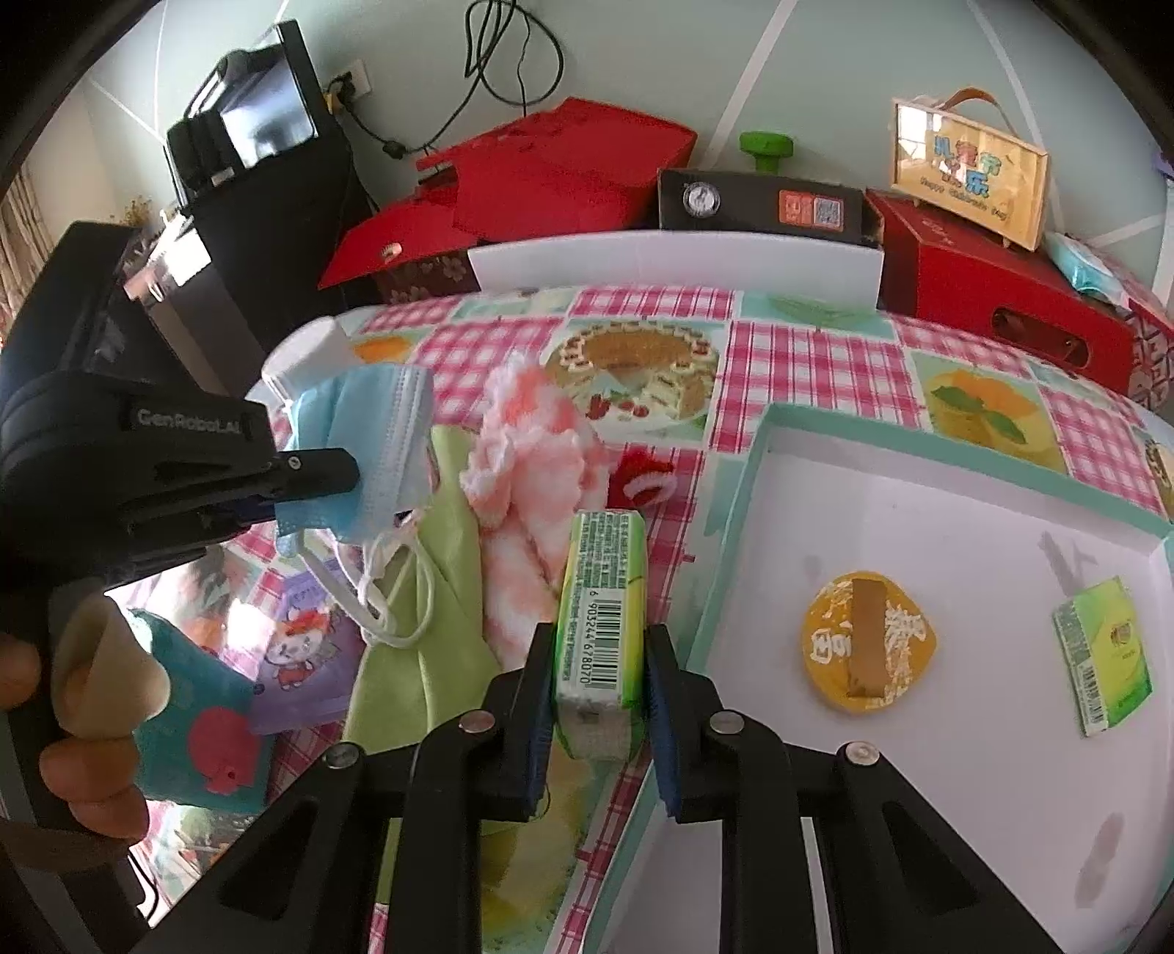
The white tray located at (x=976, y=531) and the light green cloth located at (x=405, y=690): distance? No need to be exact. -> 250 mm
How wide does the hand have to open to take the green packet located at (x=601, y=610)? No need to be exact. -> About 20 mm across.
